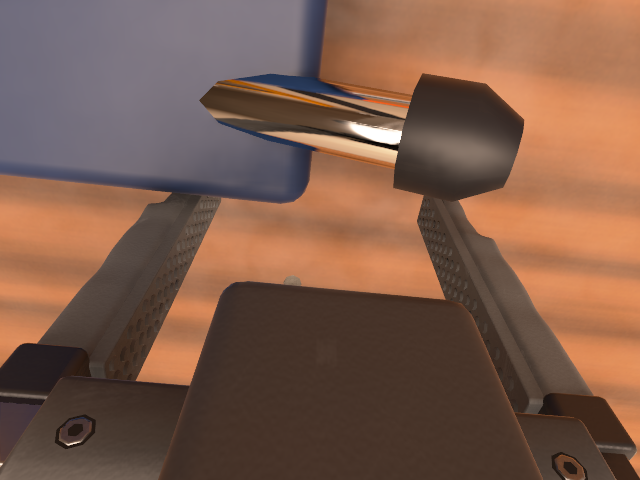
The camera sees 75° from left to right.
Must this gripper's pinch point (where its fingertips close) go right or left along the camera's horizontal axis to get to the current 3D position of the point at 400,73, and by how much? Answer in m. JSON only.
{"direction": "right", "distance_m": 0.031}

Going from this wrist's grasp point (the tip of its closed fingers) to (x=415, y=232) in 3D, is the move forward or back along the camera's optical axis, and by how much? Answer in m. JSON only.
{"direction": "forward", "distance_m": 0.031}

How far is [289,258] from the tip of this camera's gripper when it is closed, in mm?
50

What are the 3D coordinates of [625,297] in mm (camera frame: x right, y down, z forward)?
(159, 30, 216)

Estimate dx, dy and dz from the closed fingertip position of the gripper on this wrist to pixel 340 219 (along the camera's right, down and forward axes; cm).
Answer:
(0.9, 0.9, 2.8)

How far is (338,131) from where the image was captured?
98 millimetres

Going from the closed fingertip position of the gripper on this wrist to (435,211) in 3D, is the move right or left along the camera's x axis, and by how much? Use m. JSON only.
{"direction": "right", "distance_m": 0.041}

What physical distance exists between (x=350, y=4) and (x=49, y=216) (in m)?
0.164

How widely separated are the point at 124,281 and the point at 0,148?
5.9 centimetres

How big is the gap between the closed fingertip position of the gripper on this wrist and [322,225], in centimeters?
3.2

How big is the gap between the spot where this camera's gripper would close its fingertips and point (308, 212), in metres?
0.027

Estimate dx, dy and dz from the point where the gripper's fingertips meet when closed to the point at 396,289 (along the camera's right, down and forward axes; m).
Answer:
(0.039, 0.044, 0.047)

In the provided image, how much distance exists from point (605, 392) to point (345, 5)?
26.2 cm

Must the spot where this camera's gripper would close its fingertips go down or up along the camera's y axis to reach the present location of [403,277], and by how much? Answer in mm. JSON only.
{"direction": "down", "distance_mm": 38}

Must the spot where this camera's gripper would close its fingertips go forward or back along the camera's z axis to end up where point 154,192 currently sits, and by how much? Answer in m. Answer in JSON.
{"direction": "forward", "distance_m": 0.022}

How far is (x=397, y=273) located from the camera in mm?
210

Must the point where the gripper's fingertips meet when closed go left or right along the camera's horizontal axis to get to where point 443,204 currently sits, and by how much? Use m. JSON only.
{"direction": "right", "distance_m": 0.044}

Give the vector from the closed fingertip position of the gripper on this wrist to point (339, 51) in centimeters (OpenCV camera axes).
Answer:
(0.7, -5.3, -0.8)

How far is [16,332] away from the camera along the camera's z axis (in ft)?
0.763

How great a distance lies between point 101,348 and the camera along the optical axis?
0.080 m
